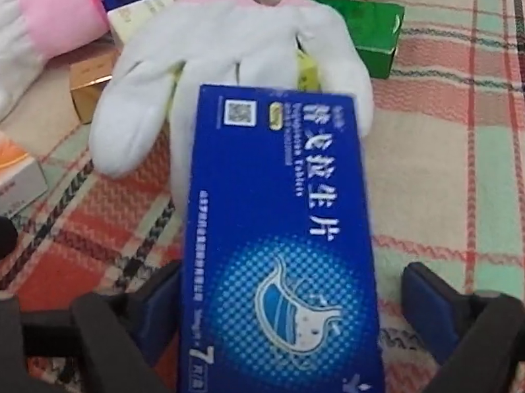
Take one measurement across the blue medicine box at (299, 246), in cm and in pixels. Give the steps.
Actual size ≈ 4.9 cm
Endpoints: (184, 246), (371, 246)
Size in pixels = 371 − 184 = 187 px
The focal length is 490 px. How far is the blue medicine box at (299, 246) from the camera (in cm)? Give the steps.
Distance from the camera = focal length × actual size ÷ size in pixels = 490 × 4.9 ÷ 187 = 12.8 cm
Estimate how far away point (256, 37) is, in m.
0.20
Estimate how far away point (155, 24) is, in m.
0.21
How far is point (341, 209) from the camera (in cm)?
13.2
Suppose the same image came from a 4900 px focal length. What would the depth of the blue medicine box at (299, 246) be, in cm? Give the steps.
Distance from the camera = focal length × actual size ÷ size in pixels = 4900 × 4.9 ÷ 187 = 128.4 cm
